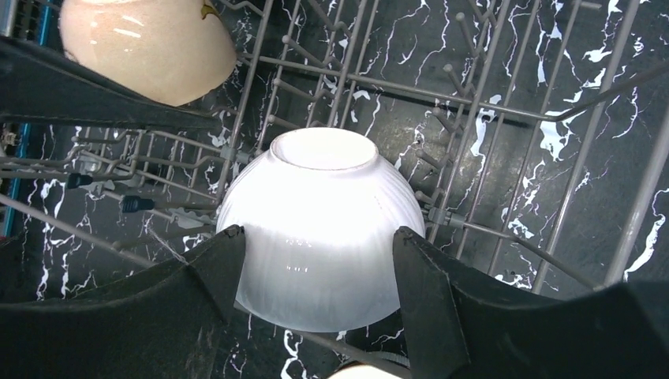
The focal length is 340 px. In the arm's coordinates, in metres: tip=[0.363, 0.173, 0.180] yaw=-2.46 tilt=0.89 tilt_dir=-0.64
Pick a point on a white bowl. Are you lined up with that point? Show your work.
White bowl: pixel (319, 200)
Where the gripper would land if it went straight down: (317, 233)
Error right in the image ≈ 0.003 m
Error up in the image ≈ 0.015 m
Image right, in the arm's axes = (cos(yaw), sin(yaw)) = (cos(-2.46), sin(-2.46)) = (-0.777, -0.630)
Image up, in the arm's axes = (-sin(yaw), cos(yaw)) = (0.630, -0.777)
Move = error right · image right + error up · image up = 0.003 · (-0.777, -0.630) + 0.015 · (0.630, -0.777) = (0.007, -0.014) m
Goal = tip + move = (0.363, 0.173) + (0.007, -0.014) = (0.370, 0.159) m
Length of the move = √(0.007² + (-0.014)²) = 0.016 m
Lined up (within 0.02 m)? 0.016 < 0.02, so yes
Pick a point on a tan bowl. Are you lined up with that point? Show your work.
Tan bowl: pixel (154, 43)
Where the gripper would land if it went straight down: (317, 233)
Error right in the image ≈ -0.118 m
Error up in the image ≈ 0.110 m
Image right, in the arm's axes = (cos(yaw), sin(yaw)) = (cos(-2.46), sin(-2.46)) = (-0.777, -0.630)
Image up, in the arm's axes = (-sin(yaw), cos(yaw)) = (0.630, -0.777)
Move = error right · image right + error up · image up = -0.118 · (-0.777, -0.630) + 0.110 · (0.630, -0.777) = (0.161, -0.011) m
Goal = tip + move = (0.363, 0.173) + (0.161, -0.011) = (0.524, 0.162) m
Length of the move = √(0.161² + (-0.011)²) = 0.161 m
Lined up (within 0.02 m)? 0.161 ≥ 0.02, so no
